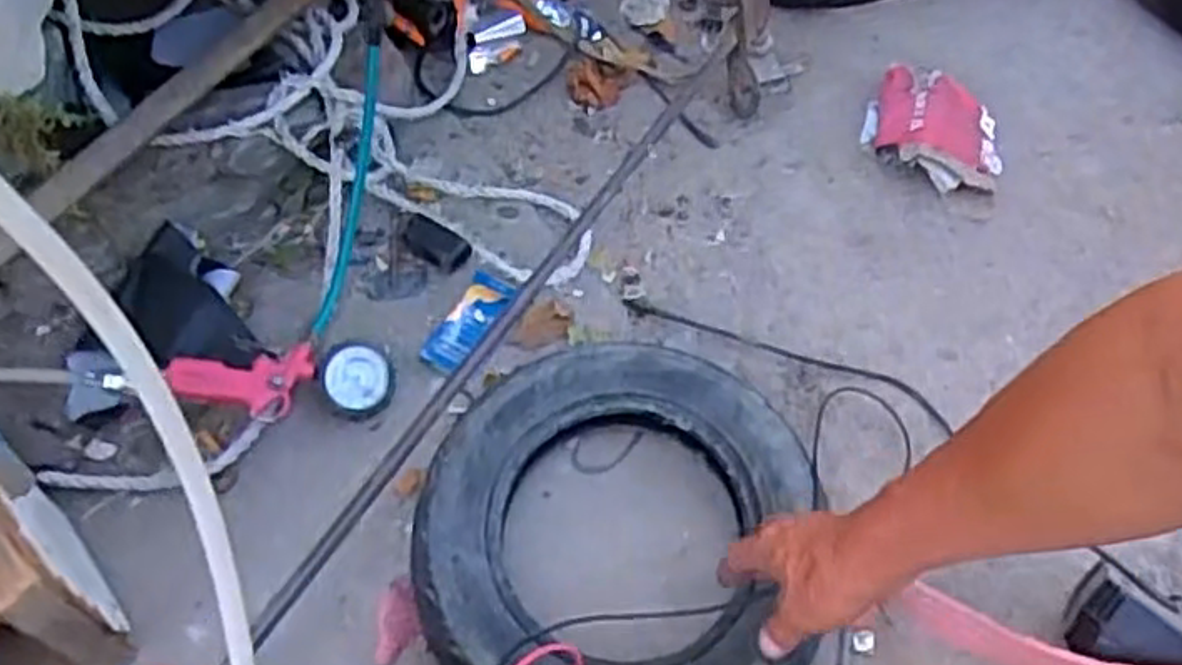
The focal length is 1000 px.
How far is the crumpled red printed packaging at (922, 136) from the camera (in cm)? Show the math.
Edges: (877, 92), (1002, 169)
Actual size: about 16.5 cm
Size in the image = sqrt((1002 - 877)^2 + (169 - 92)^2) = 147 px
Depth = focal length * actual size / size in the image = 1000 * 16.5 / 147 = 112.2 cm
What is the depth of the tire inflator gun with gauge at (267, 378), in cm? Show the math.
Edges: (165, 376), (394, 378)
Actual size: about 20.1 cm
Size in the image = sqrt((394 - 165)^2 + (378 - 376)^2) = 229 px
Depth = focal length * actual size / size in the image = 1000 * 20.1 / 229 = 87.8 cm
